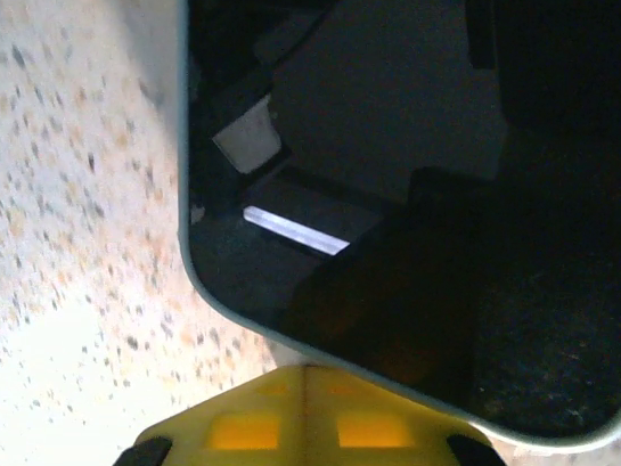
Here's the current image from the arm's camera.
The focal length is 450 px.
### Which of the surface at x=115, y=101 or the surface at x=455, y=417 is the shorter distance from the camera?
The surface at x=455, y=417.

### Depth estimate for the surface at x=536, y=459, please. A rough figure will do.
About 77 mm.

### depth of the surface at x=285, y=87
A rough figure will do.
About 70 mm.

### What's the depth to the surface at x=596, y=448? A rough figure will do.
About 71 mm.

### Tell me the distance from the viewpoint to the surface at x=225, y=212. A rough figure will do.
About 82 mm.

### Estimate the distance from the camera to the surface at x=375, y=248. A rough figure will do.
About 72 mm.

